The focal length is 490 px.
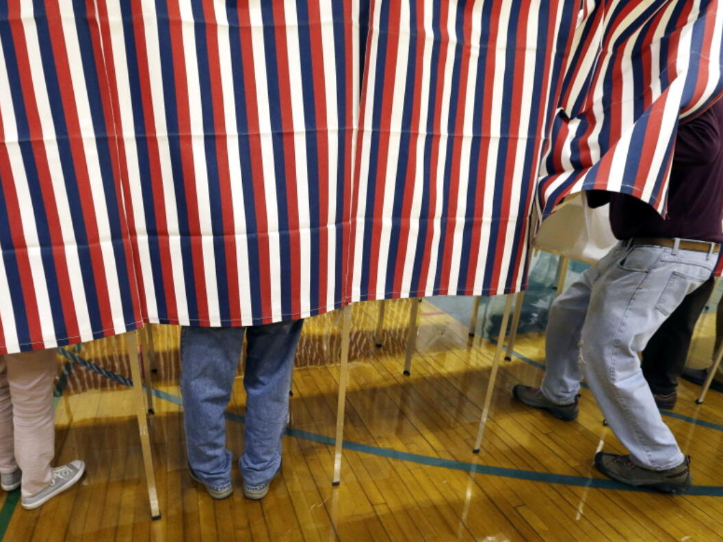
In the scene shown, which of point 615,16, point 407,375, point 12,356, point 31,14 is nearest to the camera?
point 31,14

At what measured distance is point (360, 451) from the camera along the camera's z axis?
1881 mm

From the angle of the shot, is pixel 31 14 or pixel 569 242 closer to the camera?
pixel 31 14

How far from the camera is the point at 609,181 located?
1.41 m

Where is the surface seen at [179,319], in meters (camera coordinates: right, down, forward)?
(-0.50, 0.13, 1.33)

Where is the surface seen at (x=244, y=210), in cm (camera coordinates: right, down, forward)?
(-31, -16, 127)

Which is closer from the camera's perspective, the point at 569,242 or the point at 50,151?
the point at 50,151

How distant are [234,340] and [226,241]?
12.8 inches

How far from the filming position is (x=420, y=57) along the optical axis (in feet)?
4.53

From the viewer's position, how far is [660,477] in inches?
69.4

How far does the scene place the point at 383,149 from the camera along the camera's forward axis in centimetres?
144

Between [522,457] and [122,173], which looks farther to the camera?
[522,457]

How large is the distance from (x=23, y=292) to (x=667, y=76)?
1853 mm

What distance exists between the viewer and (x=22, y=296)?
1.20 m

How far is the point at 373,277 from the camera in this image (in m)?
1.57

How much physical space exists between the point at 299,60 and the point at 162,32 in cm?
32

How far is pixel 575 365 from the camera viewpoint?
7.00 feet

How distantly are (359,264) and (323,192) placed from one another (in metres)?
0.29

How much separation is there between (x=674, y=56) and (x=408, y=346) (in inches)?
63.6

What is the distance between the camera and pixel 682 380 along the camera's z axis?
2.67 m

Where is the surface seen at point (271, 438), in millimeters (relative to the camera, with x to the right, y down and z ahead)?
(-294, 545, 1577)

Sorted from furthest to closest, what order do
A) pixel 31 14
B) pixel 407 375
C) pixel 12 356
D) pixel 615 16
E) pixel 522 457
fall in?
1. pixel 407 375
2. pixel 522 457
3. pixel 615 16
4. pixel 12 356
5. pixel 31 14

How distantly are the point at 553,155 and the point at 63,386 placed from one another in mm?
2260
